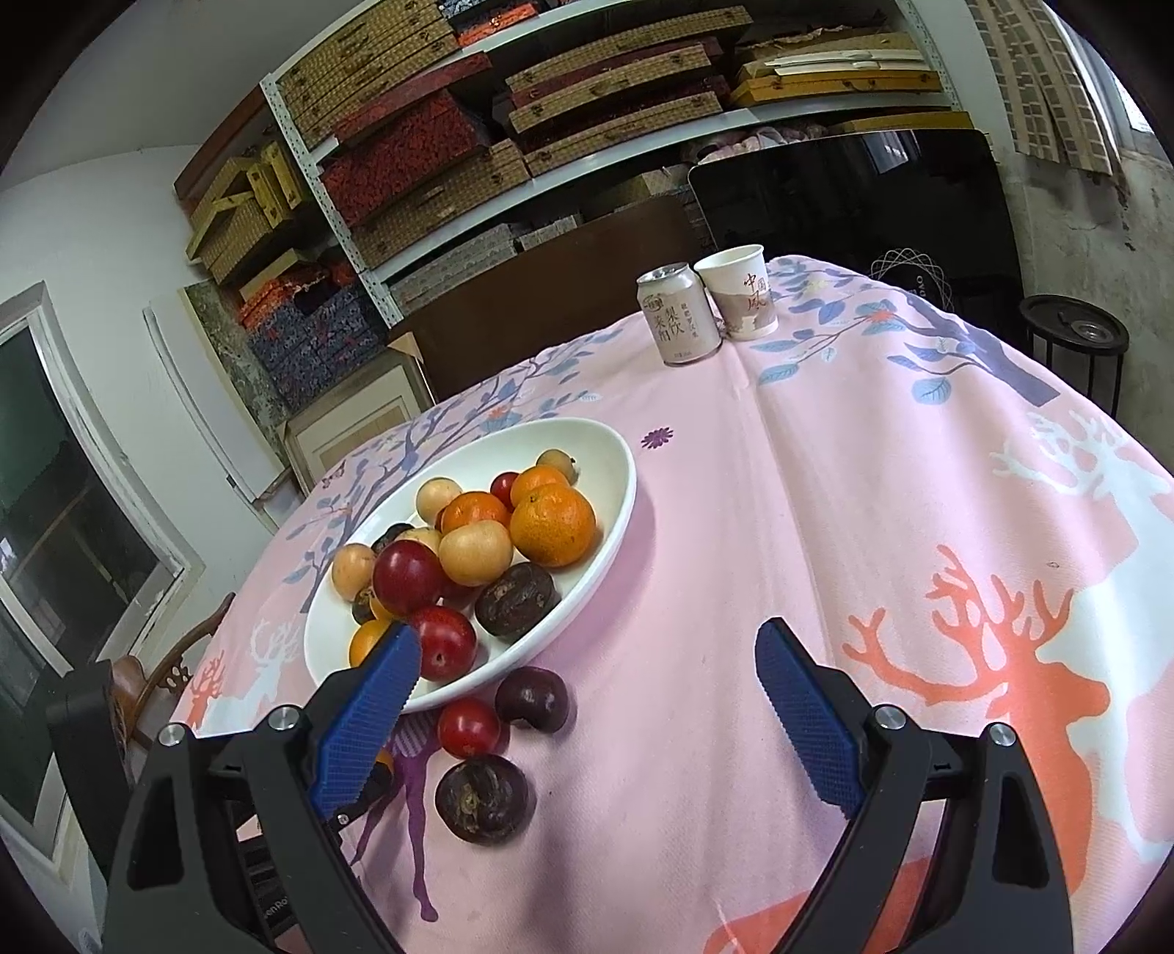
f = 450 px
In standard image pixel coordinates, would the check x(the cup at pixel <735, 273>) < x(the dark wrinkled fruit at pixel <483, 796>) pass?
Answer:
No
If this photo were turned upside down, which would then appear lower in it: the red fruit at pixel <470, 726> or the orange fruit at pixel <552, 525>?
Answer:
The orange fruit
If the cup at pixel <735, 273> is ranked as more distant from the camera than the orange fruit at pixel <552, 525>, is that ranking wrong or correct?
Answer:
Correct
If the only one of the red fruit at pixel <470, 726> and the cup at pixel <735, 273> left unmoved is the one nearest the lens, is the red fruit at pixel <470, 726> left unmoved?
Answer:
Yes
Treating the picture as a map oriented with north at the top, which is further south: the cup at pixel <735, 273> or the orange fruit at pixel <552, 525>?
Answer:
The orange fruit
